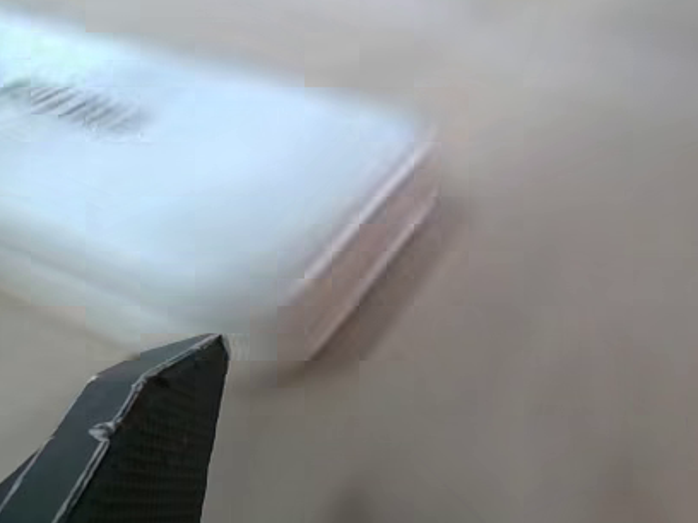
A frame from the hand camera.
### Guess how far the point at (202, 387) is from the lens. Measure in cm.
9.1

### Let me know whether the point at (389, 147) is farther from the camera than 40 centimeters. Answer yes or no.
No

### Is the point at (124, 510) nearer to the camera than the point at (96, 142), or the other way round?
point at (124, 510)

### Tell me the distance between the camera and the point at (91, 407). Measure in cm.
7.3

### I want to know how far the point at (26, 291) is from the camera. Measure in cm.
16.1

